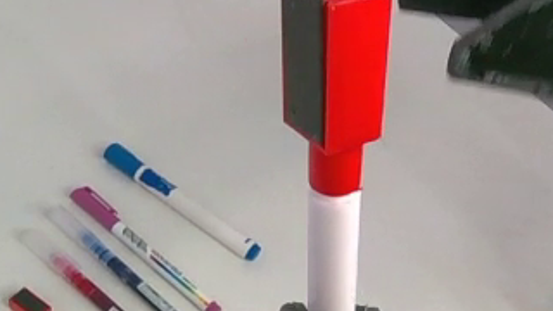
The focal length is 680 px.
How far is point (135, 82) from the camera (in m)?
0.59
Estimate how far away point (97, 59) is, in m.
0.59
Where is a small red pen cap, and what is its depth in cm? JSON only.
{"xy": [334, 9], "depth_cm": 8.6}
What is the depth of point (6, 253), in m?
0.45
